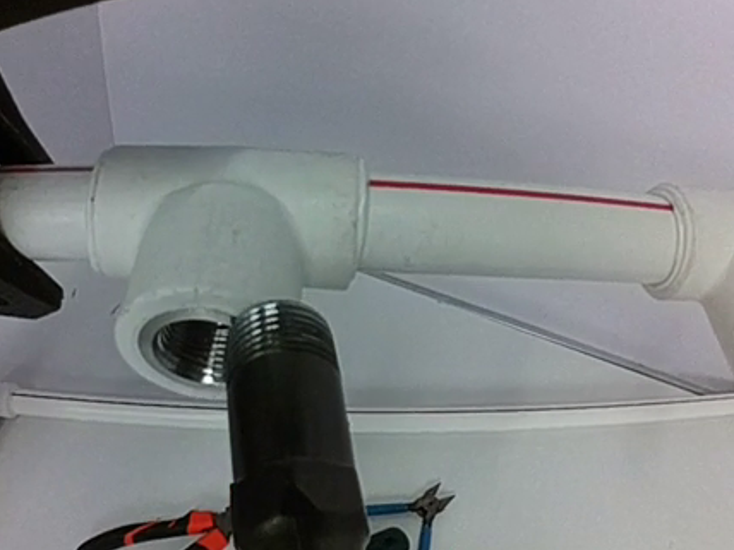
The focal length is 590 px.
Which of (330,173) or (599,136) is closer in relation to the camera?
(330,173)

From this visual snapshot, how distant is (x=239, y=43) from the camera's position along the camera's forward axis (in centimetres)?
60.1

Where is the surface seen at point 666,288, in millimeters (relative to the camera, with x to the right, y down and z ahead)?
(83, 4, 150)

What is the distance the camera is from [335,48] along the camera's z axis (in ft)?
1.86

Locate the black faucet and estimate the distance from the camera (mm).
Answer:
(285,441), 81 mm

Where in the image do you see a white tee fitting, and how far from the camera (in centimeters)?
(222, 227), 11.4 centimeters

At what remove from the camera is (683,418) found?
1.920ft

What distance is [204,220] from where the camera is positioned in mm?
115

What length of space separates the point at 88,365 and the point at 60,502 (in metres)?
0.16

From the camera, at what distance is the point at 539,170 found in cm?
56.8

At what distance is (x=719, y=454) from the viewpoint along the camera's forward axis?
1.806 feet

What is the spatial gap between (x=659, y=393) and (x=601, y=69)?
370 millimetres

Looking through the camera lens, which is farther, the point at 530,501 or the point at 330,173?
the point at 530,501

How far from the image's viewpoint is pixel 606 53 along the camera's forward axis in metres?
0.47

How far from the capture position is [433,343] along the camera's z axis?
2.092ft

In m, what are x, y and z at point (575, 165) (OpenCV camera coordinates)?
(0.204, -0.108, 0.548)

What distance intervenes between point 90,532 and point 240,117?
0.47m

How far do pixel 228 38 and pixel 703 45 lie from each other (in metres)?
0.48

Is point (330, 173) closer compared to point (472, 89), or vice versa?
point (330, 173)
